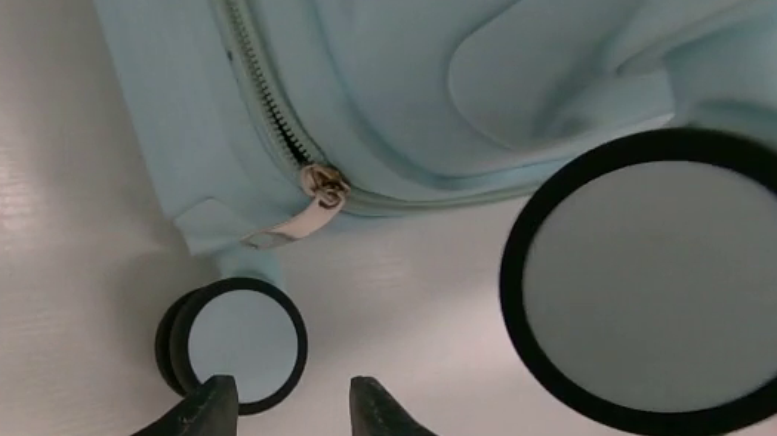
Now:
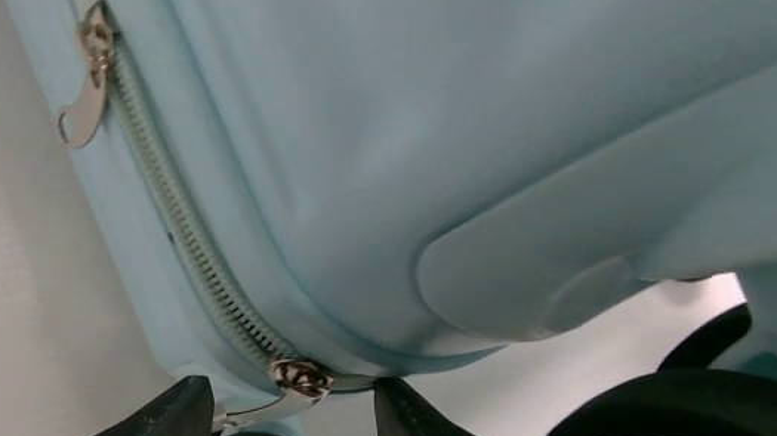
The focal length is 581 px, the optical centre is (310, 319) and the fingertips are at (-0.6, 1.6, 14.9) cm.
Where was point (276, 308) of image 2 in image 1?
[317, 114]
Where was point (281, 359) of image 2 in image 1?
[312, 166]
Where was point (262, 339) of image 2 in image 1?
[299, 146]
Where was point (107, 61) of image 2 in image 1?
out of view
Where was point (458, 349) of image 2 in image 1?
[469, 166]
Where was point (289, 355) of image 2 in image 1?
[319, 162]
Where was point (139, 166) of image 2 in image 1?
out of view
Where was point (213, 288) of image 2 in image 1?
[264, 99]
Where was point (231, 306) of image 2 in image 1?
[278, 116]
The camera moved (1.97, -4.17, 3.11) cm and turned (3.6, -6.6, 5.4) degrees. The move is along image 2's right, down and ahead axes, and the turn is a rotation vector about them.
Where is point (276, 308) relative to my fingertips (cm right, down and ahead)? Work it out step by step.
Match in image 1: (317, 114)
Lens distortion: small
With the camera's turn undone = (317, 114) rotated by (-3.6, 6.6, -5.4) degrees = (366, 150)
Disparity in y = 150 − 308 = -158 px
Pixels from centre = 150 − 319 = -169 px
Depth = (focal length × move down − pixels from centre × move ahead) / disparity = (581 × (-4.17) − (-169) × 3.11) / (-158) = (-2422.77 − (-525.59)) / (-158) = -1897.18 / (-158) = 12.0 cm
Right of the camera = (x − centre x) × depth / focal length = (276 − 310) × 12.0 / 581 = -0.7 cm
Down from the camera = (y − centre y) × depth / focal length = (308 − 319) × 12.0 / 581 = -0.2 cm
From the fingertips = (right, down, depth) − fingertips = (-0.7, -0.2, 12.0) − (-0.6, 1.6, 14.9) = (-0.1, -1.8, -2.9) cm
Between the fingers? no
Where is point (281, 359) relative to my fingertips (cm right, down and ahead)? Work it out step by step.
Match in image 1: (312, 166)
Lens distortion: small
With the camera's turn undone = (312, 166) rotated by (-3.6, 6.6, -5.4) degrees = (366, 201)
Disparity in y = 201 − 359 = -158 px
Pixels from centre = 201 − 319 = -118 px
Depth = (focal length × move down − pixels from centre × move ahead) / disparity = (581 × (-4.17) − (-118) × 3.11) / (-158) = (-2422.77 − (-366.98)) / (-158) = -2055.79 / (-158) = 13.0 cm
Right of the camera = (x − centre x) × depth / focal length = (281 − 310) × 13.0 / 581 = -0.6 cm
Down from the camera = (y − centre y) × depth / focal length = (359 − 319) × 13.0 / 581 = 0.9 cm
From the fingertips = (right, down, depth) − fingertips = (-0.6, 0.9, 13.0) − (-0.6, 1.6, 14.9) = (0.0, -0.7, -1.9) cm
Between the fingers? no
